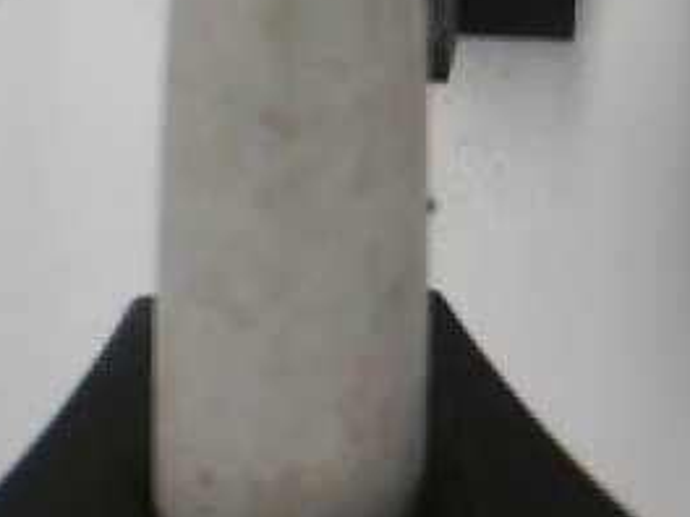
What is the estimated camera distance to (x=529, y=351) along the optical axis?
1.210ft

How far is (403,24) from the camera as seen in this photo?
0.285ft

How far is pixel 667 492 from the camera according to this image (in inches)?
14.75

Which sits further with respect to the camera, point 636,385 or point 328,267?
point 636,385

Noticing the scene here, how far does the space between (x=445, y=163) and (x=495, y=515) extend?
0.280m

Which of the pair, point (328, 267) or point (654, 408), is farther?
point (654, 408)

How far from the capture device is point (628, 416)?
370 millimetres

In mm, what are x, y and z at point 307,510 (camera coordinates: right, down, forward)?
(-3, 17, 87)

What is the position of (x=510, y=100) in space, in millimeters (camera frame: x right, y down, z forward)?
(46, -43, 350)

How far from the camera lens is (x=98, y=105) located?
36.4 centimetres

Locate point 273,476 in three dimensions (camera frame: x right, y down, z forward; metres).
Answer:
(-0.005, 0.014, 0.087)

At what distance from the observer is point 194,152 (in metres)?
0.085

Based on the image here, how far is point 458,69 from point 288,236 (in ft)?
0.894

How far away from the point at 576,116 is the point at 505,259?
4.5 cm

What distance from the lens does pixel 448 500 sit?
0.291 ft

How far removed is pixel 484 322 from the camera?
368 mm

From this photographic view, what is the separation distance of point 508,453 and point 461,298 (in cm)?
27.9

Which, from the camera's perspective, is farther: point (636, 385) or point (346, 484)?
point (636, 385)

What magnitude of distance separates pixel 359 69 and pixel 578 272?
28.5 centimetres

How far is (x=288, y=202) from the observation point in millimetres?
84

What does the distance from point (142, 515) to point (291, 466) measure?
0.010 meters
